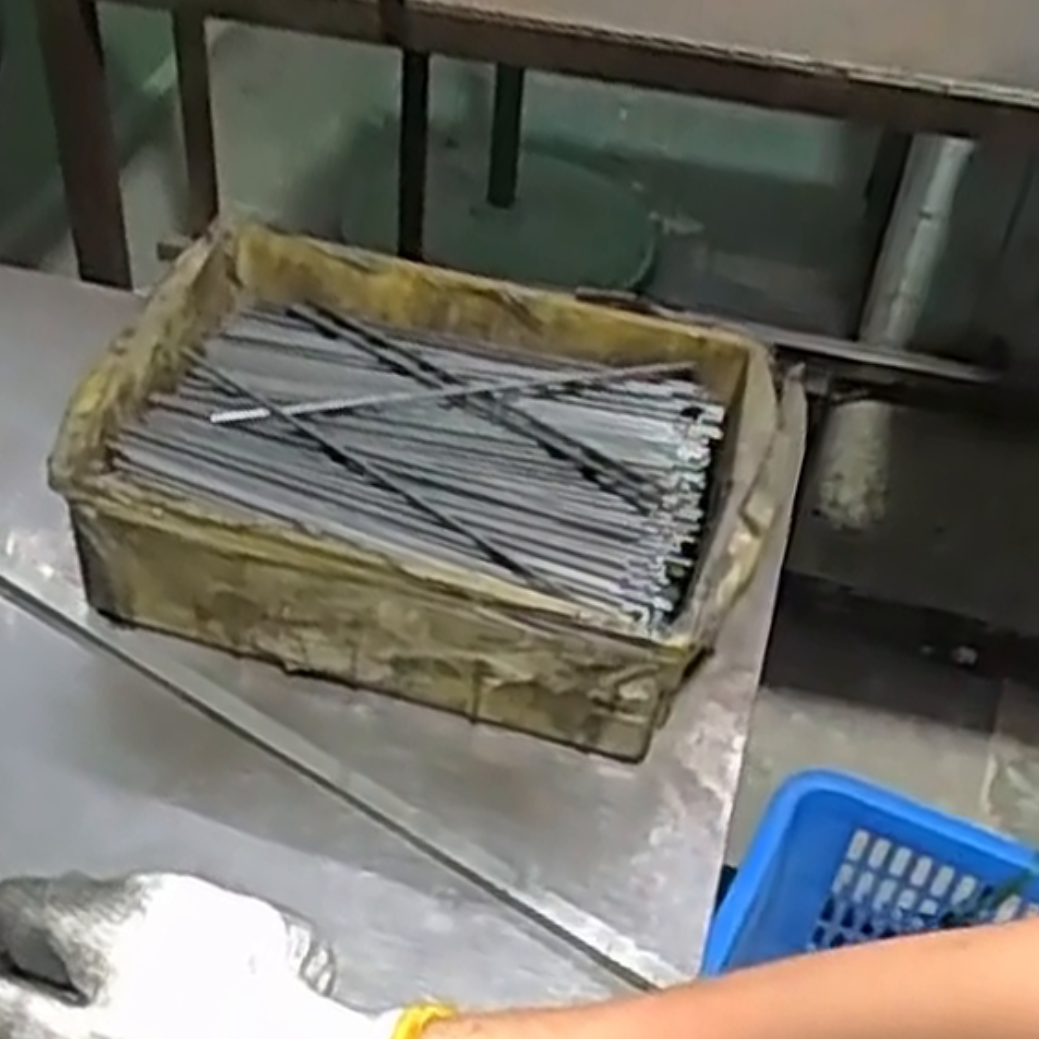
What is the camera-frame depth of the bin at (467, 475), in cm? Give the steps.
Edges: (79, 382), (758, 564)
Real size across the view ≈ 27.8 cm
Apparent size = √((758 − 79)² + (564 − 382)²) = 703 px
Focal length ≈ 1480 px
Depth = focal length × real size ÷ apparent size = 1480 × 27.8 ÷ 703 = 58.5 cm
